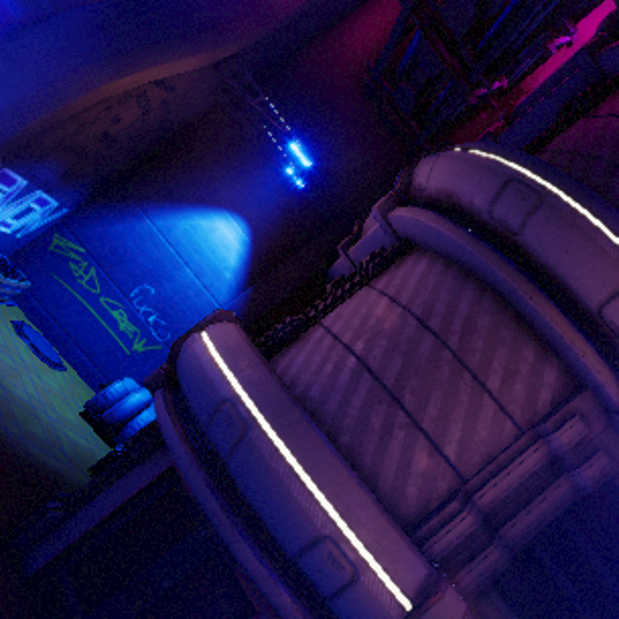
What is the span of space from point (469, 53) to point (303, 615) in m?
12.3

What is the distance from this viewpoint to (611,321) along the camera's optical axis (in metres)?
7.51

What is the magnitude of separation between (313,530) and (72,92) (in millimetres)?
10673

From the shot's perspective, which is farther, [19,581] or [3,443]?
[3,443]

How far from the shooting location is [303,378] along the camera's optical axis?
9308mm

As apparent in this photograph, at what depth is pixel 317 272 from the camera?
20768mm

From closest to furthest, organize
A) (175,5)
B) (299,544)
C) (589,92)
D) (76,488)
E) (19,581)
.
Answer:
(299,544), (19,581), (589,92), (76,488), (175,5)

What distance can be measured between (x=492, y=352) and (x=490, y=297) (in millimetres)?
811

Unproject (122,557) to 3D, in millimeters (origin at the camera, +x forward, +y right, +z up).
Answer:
(9431, -2625, -3607)

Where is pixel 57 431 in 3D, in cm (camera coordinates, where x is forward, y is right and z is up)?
(1550, -556, -289)

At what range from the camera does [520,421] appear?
804 centimetres

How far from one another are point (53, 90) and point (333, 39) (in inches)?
410

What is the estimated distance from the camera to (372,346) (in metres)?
9.04

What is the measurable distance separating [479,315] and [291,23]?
43.5ft

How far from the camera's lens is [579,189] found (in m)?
8.15

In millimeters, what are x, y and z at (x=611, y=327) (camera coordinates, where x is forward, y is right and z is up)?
(7530, 3717, -232)

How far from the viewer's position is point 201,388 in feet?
28.2

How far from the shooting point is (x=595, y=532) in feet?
27.1

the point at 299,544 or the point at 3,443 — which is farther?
the point at 3,443

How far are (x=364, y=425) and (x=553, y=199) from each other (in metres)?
3.75

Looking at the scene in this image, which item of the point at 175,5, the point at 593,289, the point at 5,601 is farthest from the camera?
the point at 175,5

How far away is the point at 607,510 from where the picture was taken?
8291 millimetres
